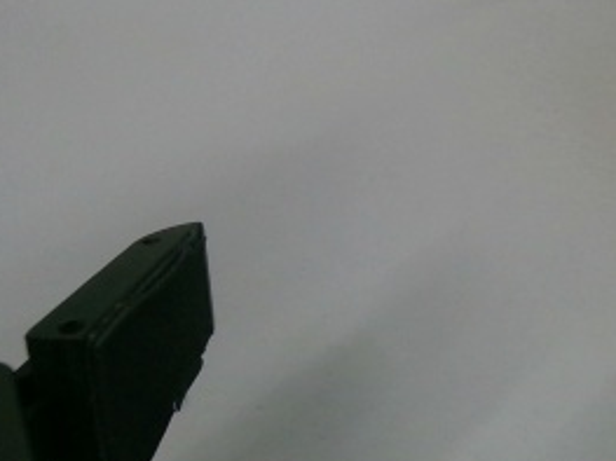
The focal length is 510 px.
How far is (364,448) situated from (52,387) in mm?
88

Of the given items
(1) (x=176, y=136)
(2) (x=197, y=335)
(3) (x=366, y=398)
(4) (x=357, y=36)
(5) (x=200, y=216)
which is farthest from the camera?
(4) (x=357, y=36)

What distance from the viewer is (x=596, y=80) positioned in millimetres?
228

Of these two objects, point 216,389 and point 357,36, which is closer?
point 216,389

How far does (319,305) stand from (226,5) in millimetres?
174

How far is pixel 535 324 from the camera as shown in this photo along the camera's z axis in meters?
0.152

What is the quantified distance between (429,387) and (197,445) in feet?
0.207

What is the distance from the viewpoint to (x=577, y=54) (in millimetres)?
240

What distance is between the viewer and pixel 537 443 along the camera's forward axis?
13.2 cm

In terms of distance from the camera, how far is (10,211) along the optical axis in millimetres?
177

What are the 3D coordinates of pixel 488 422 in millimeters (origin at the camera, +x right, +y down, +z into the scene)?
(49, 53, 135)

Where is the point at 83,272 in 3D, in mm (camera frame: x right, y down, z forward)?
(-68, 13, 164)

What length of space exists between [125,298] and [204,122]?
0.468 ft

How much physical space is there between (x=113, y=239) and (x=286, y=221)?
56 mm

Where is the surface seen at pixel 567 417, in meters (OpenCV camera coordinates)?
(0.073, 0.052, 0.135)

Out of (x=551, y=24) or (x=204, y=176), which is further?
(x=551, y=24)

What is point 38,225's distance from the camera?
17.4 centimetres

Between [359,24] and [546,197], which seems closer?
[546,197]

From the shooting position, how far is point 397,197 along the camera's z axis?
18.3 centimetres

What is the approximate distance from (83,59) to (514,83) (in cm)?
19.2

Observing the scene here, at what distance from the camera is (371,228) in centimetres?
17.5

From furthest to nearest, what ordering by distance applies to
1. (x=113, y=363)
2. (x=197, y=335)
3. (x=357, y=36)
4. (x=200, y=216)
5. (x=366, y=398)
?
(x=357, y=36) > (x=200, y=216) > (x=366, y=398) > (x=197, y=335) > (x=113, y=363)

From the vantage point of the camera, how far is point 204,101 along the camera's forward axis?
0.698 feet
